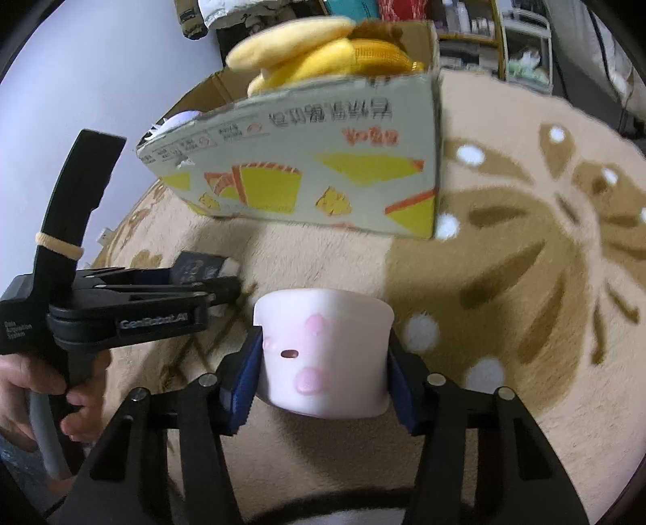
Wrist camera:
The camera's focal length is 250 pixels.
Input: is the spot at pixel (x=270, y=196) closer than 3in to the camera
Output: Nope
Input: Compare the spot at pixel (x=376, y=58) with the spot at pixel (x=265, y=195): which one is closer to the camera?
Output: The closer one is the spot at pixel (x=376, y=58).
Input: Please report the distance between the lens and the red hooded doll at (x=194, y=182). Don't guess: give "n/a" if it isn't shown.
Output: n/a
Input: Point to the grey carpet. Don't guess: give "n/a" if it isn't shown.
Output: n/a
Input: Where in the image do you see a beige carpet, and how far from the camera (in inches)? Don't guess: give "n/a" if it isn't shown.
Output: (x=525, y=282), 4.5in
